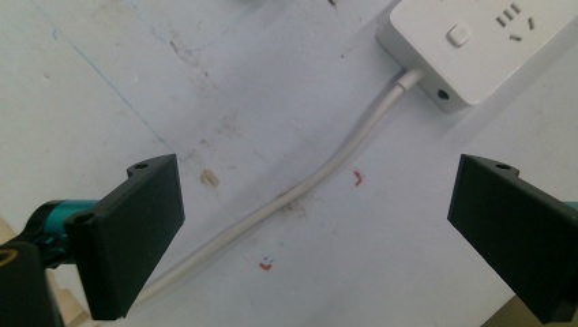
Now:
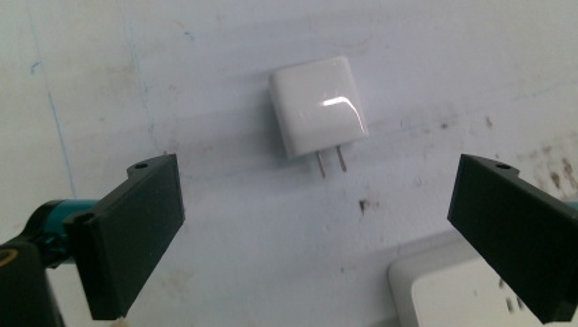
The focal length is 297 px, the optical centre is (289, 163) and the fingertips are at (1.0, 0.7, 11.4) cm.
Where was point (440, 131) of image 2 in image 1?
out of view
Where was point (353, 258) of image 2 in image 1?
[347, 43]
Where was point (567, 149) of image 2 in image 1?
out of view
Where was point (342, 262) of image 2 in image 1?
[340, 51]
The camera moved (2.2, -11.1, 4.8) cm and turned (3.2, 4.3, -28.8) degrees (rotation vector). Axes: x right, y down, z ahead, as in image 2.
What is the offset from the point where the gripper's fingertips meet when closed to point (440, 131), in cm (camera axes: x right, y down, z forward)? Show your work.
Match in image 1: out of view, so can't triangulate
Estimated depth ≈ 19.6 cm
Right of the camera = (x - centre x) × depth / focal length = (440 - 289) × 19.6 / 297 = 10.0 cm
Down from the camera = (y - centre y) × depth / focal length = (131 - 163) × 19.6 / 297 = -2.1 cm
From the fingertips = (right, down, depth) - fingertips = (10.0, -2.1, 19.6) - (1.0, 0.7, 11.4) = (9.0, -2.8, 8.2) cm
Is that point where the fingertips would close? no
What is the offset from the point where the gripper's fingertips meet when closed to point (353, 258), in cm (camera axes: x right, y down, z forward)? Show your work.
Match in image 1: (347, 43)
Lens distortion: small
With the camera's turn undone = (347, 43) rotated by (-3.2, -4.3, 28.8) degrees = (369, 99)
Shift in y = 99 - 258 = -159 px
Pixels from centre = 99 - 163 = -64 px
Depth = (focal length × move down - pixels from centre × move ahead) / shift = (297 × (-11.1) - (-64) × 4.8) / (-159) = (-3296.7 - (-307.2)) / (-159) = -2989.5 / (-159) = 18.8 cm
Right of the camera = (x - centre x) × depth / focal length = (353 - 289) × 18.8 / 297 = 4.1 cm
Down from the camera = (y - centre y) × depth / focal length = (258 - 163) × 18.8 / 297 = 6.0 cm
From the fingertips = (right, down, depth) - fingertips = (4.1, 6.0, 18.8) - (1.0, 0.7, 11.4) = (3.1, 5.3, 7.4) cm
Is that point where the fingertips would close? no
